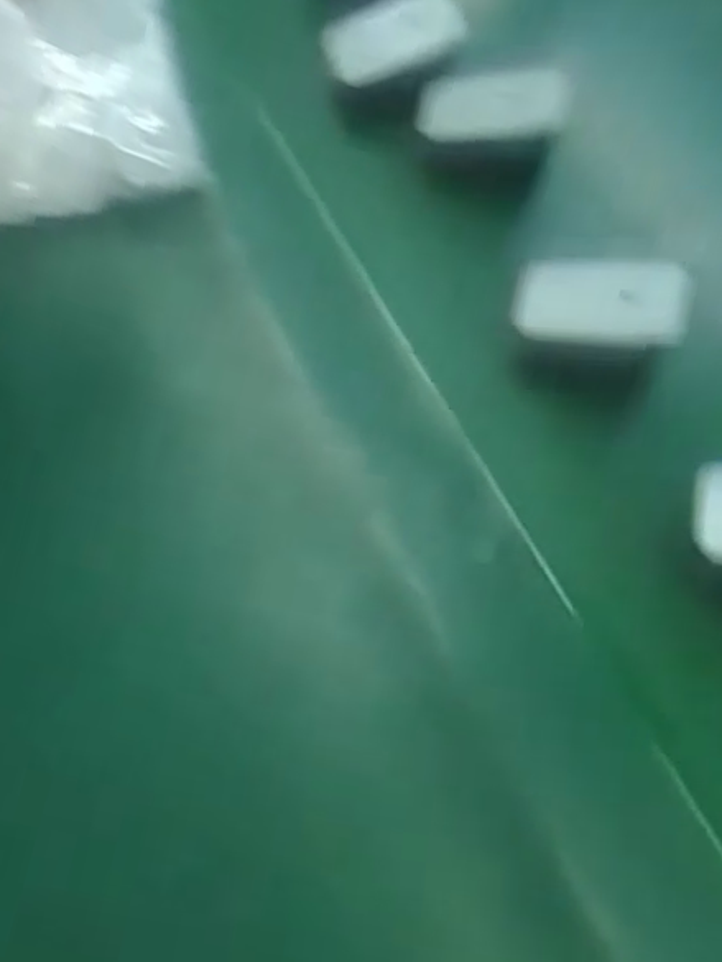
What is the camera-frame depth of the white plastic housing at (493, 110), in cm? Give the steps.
Edges: (416, 112), (570, 104)
True size across the view ≈ 7.7 cm
Size in the image = √((570 - 416)² + (112 - 104)²) = 154 px
Focal length ≈ 930 px
Distance = focal length · true size / size in the image = 930 · 7.7 / 154 = 46.5 cm
